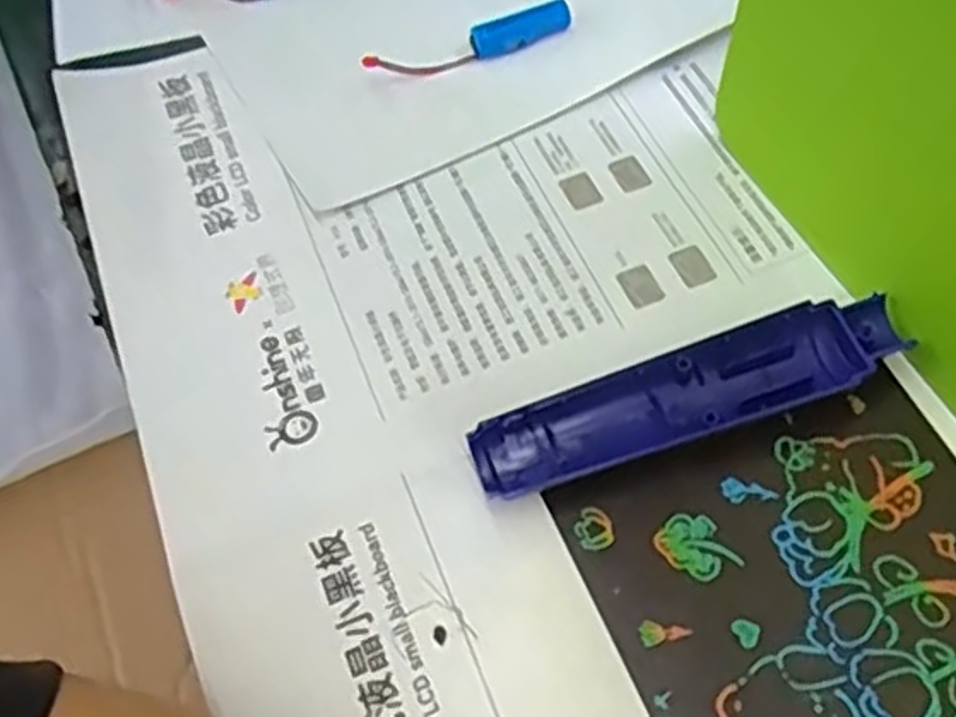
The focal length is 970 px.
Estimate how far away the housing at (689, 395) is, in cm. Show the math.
Edge pixels: (473, 464), (890, 323)
Physical size: about 16.6 cm
Size in pixels = sqrt((890 - 473)^2 + (464 - 323)^2) = 440 px
Distance from the camera = focal length * physical size / size in pixels = 970 * 16.6 / 440 = 36.6 cm
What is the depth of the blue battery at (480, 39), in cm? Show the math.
Edge pixels: (365, 69), (570, 9)
Physical size: about 10.6 cm
Size in pixels = sqrt((570 - 365)^2 + (69 - 9)^2) = 214 px
Distance from the camera = focal length * physical size / size in pixels = 970 * 10.6 / 214 = 48.0 cm
